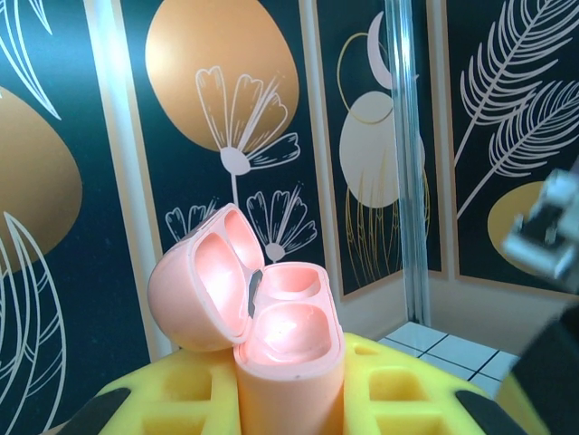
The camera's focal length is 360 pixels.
The vector from pixel <334, 157> to the coral-pink charging case at pixel <290, 363> has a length of 0.663 metres.
The distance between the lens and the coral-pink charging case at pixel <290, 363> is 0.066 metres.
In the depth comparison of pixel <554, 402> and pixel <334, 157>, the closer one is pixel <554, 402>.
A string stretched from pixel <554, 402> to pixel <256, 382> would measure 0.179 metres.
Seen from the camera, pixel <139, 285> lies at a depth of 0.491 metres.
